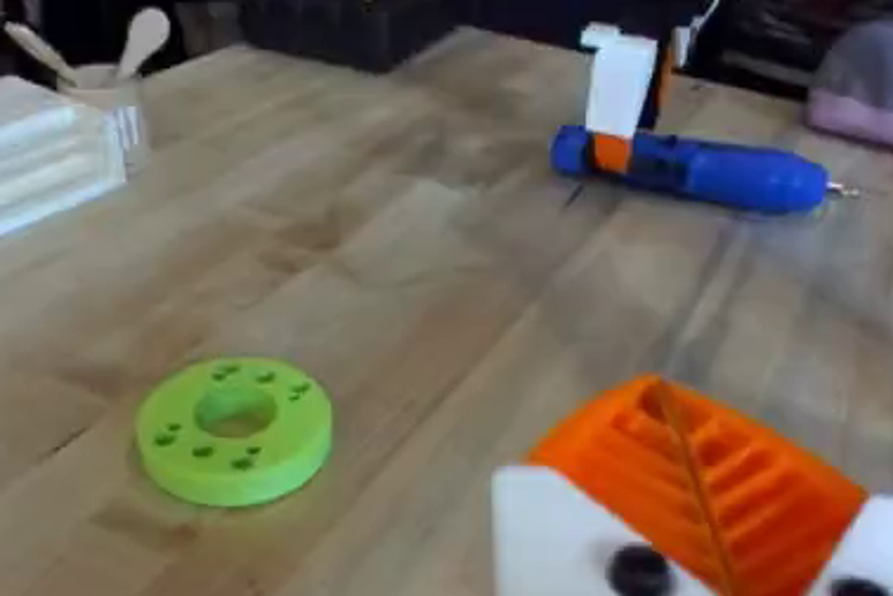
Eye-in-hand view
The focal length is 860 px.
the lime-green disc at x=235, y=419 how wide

Approximately 8.8 centimeters.

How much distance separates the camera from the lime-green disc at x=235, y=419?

Depth: 42.4 centimeters.

